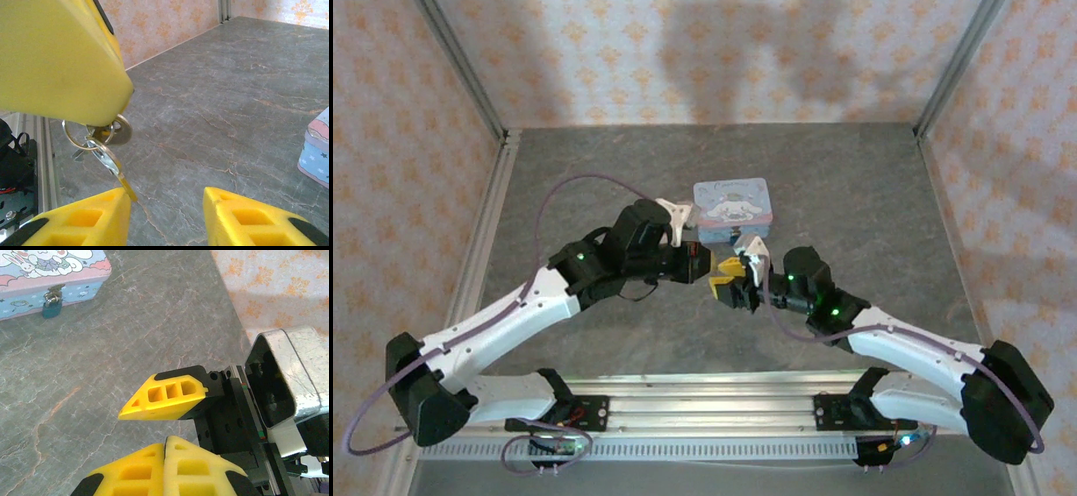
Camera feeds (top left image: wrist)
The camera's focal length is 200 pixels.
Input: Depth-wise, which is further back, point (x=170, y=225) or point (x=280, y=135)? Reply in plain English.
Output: Looks like point (x=280, y=135).
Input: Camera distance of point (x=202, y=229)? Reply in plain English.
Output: Roughly 24.5 cm from the viewpoint.
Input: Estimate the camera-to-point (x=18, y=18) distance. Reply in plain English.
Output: The depth is 3.7 cm.
